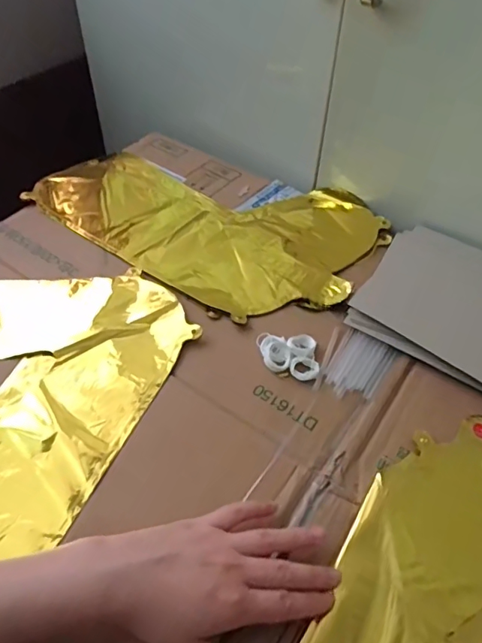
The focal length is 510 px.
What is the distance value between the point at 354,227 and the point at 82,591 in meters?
0.482

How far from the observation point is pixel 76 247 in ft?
1.885

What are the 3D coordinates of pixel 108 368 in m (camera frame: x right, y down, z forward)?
(-0.121, 0.043, 0.461)

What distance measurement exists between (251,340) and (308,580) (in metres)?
0.221

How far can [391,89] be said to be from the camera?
65.4 centimetres

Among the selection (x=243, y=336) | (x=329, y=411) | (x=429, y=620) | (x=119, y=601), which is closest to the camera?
(x=119, y=601)

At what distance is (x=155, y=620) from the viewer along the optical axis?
0.962 ft

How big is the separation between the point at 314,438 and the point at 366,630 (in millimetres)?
143

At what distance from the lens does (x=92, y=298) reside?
0.518 m

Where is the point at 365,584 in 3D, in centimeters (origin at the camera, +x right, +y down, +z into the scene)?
(8.6, 18.3, 35.2)

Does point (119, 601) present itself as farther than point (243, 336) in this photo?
No

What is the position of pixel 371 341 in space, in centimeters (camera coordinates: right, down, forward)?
(12.9, 2.0, 49.8)

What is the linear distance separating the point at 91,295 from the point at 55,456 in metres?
0.175

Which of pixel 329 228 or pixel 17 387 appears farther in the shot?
pixel 329 228

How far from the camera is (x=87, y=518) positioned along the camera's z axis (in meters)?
0.381

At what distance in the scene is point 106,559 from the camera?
0.303 m

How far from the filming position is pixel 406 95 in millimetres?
655

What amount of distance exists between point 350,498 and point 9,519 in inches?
10.25

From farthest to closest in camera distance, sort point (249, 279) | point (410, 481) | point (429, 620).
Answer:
point (249, 279) → point (410, 481) → point (429, 620)

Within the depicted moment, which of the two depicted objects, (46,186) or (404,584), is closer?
(404,584)

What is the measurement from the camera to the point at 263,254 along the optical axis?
22.52 inches

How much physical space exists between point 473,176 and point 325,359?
1.220 ft

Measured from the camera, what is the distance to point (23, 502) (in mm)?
387
